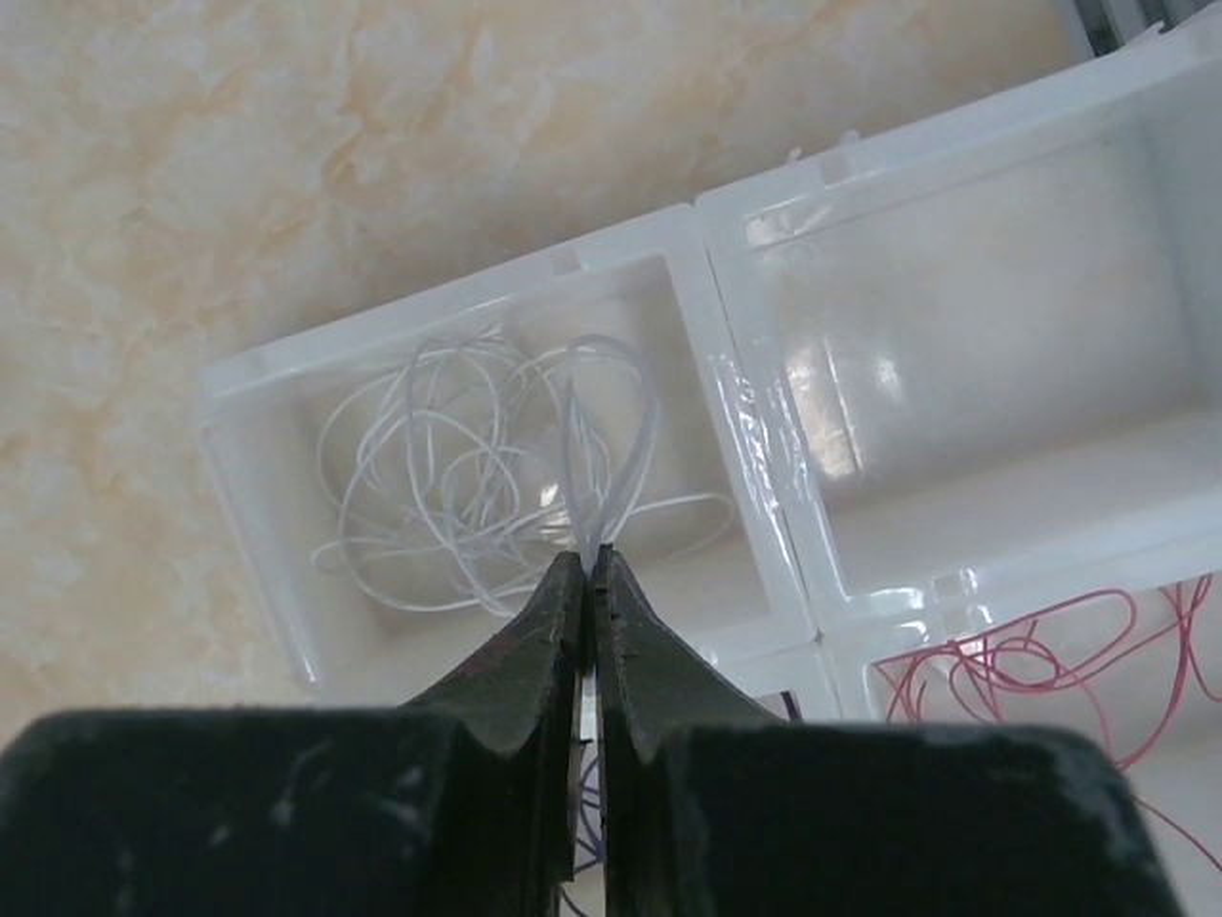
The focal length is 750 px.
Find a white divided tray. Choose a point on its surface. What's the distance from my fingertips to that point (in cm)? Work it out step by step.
Where the fingertips would meet: at (592, 566), depth: about 14.9 cm
White divided tray: at (974, 295), depth: about 25.6 cm
Forward = object depth - fingertip depth = 25.6 - 14.9 = 10.7 cm
Right of the fingertips: about 12.9 cm
Down from the fingertips: about -7.9 cm
Total distance = sqrt(forward^2 + right^2 + down^2) = sqrt(10.7^2 + 12.9^2 + (-7.9)^2) = 18.5 cm
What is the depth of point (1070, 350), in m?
0.257
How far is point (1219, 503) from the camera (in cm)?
18.5
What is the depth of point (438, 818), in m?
0.031
